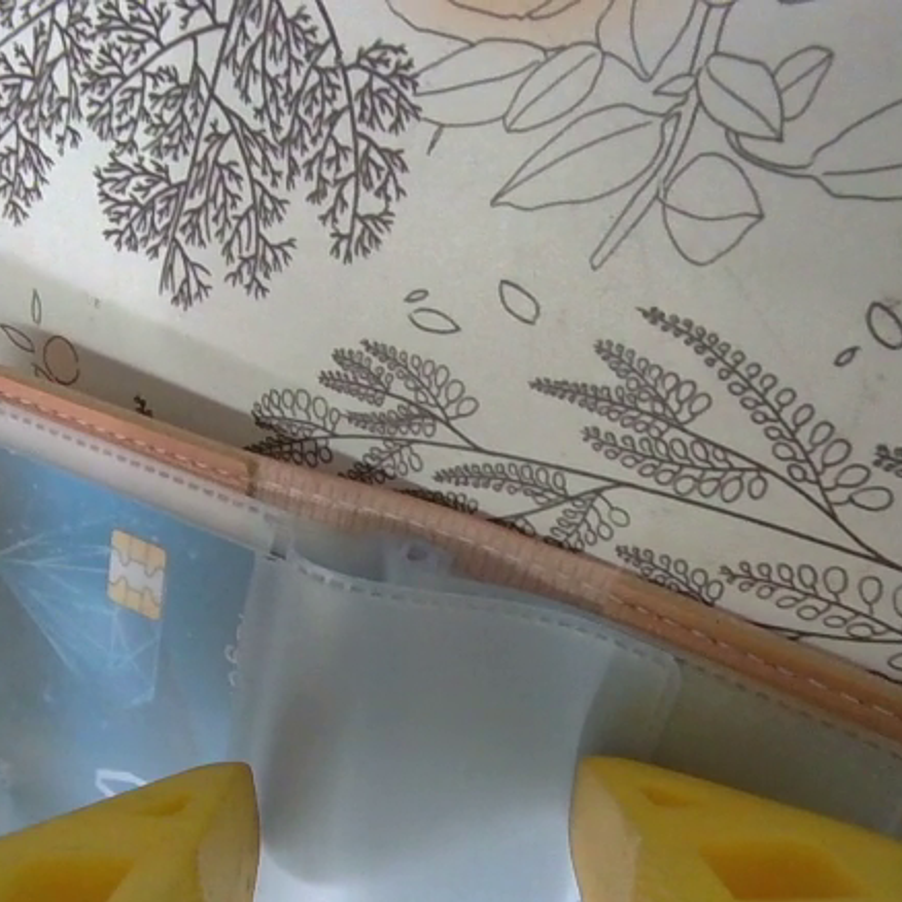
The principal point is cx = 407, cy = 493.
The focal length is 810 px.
Prompt: Could you work out the 3D offset from the gripper's fingertips to the blue credit card? Three numbers please, in cm, along the camera axes: x right, y down, z forward.
Response: (-4.2, -2.1, 1.5)

